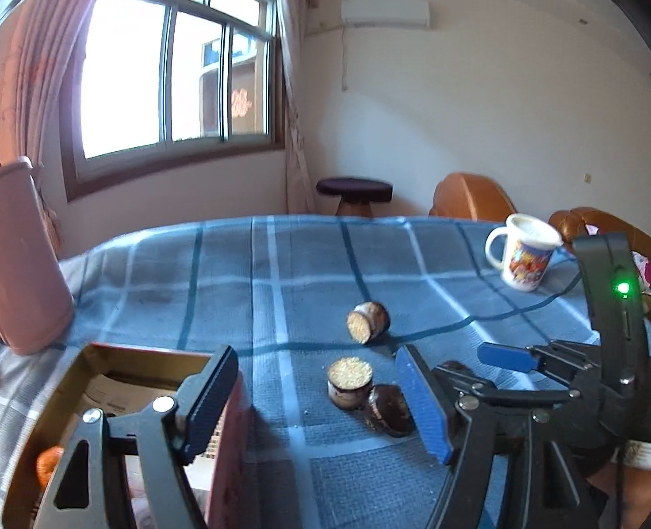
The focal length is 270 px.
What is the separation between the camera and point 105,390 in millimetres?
160

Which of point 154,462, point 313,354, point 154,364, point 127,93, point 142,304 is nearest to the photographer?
point 154,462

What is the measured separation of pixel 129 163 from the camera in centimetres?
92.0

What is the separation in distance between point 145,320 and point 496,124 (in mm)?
2658

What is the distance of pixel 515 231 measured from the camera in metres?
0.328

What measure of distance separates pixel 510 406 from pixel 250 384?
0.189 meters

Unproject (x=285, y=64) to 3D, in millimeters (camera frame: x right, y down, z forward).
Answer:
(-316, -1678, 1788)

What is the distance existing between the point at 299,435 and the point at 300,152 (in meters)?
2.367

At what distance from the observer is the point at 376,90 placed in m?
2.029

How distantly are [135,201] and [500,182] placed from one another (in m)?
2.688

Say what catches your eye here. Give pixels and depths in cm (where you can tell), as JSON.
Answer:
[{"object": "orange", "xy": [47, 463]}, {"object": "dark stool", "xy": [353, 192], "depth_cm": 198.1}, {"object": "pink tin tray", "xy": [230, 454], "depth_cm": 11.7}]

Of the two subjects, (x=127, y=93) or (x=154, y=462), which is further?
(x=127, y=93)

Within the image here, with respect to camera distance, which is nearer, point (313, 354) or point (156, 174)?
point (313, 354)

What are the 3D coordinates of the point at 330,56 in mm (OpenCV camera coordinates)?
(64, -1948, 1984)

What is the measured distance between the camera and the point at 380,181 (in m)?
2.171

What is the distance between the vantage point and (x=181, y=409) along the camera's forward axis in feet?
0.234

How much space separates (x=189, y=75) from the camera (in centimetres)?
116.3

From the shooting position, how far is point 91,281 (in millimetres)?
290
